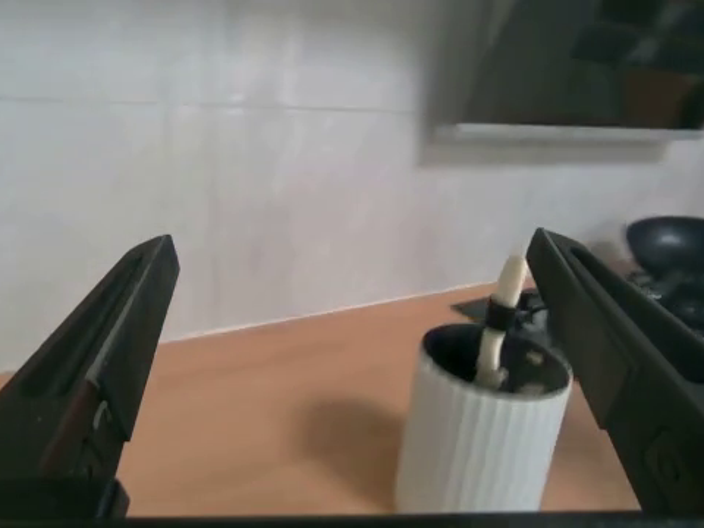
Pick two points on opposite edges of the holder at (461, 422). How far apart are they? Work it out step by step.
Actual size: about 13.5 cm
Edge pixels: (410, 413), (554, 439)
Apparent size = sqrt((554 - 410)^2 + (439 - 413)^2) = 146 px
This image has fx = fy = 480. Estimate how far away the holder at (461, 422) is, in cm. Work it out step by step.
Depth = focal length * actual size / apparent size = 480 * 13.5 / 146 = 44.4 cm
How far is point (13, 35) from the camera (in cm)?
59.2
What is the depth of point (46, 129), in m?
0.646
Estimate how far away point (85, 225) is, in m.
0.720
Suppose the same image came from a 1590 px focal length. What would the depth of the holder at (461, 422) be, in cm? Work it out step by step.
Depth = focal length * actual size / apparent size = 1590 * 13.5 / 146 = 147.0 cm
